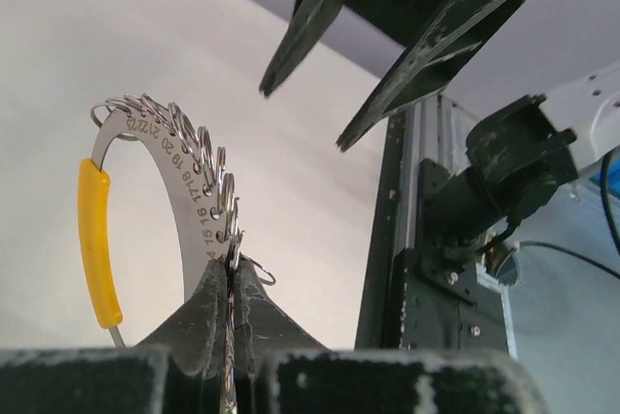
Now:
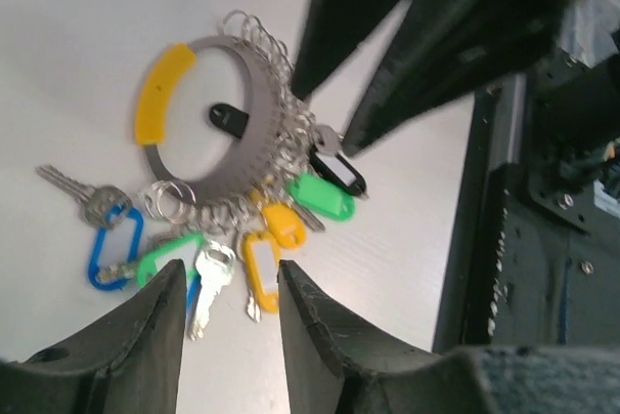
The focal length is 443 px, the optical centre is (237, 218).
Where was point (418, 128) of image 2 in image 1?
[332, 220]
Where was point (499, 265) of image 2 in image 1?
[403, 328]
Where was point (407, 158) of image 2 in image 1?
[323, 242]
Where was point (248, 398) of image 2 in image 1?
out of view
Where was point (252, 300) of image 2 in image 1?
hidden
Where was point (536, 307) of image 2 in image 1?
hidden
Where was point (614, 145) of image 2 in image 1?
[488, 236]
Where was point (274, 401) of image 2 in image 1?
out of view
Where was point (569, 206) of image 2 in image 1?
[455, 281]
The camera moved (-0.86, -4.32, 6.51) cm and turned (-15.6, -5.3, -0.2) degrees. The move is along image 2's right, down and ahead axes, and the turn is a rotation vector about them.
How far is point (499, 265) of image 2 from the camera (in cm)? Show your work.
Match in image 1: (403, 328)
Lens distortion: small
Without the rotation = (403, 328) rotated by (15.6, 5.3, 0.2) degrees = (446, 208)
Shift in y = 208 - 265 = -57 px
Pixels from centre = 208 - 218 = -10 px
Depth = (focal length * move down - pixels from centre * move ahead) / shift = (443 * (-4.32) - (-10) * 6.51) / (-57) = (-1913.76 - (-65.1)) / (-57) = -1848.66 / (-57) = 32.4 cm
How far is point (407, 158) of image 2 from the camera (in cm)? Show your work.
Match in image 1: (323, 242)
Lens distortion: small
Without the rotation = (323, 242) rotated by (15.6, 5.3, 0.2) degrees = (369, 119)
Shift in y = 119 - 158 = -39 px
Pixels from centre = 119 - 218 = -99 px
Depth = (focal length * move down - pixels from centre * move ahead) / shift = (443 * (-4.32) - (-99) * 6.51) / (-39) = (-1913.76 - (-644.49)) / (-39) = -1269.27 / (-39) = 32.5 cm
